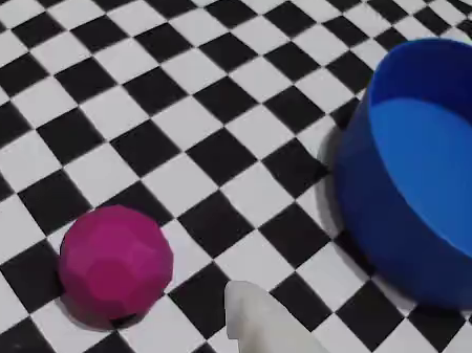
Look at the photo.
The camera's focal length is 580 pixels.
**Width across the pink ball, please.
A: 0.4 cm
B: 3.2 cm
C: 1.7 cm
D: 0.9 cm**
B

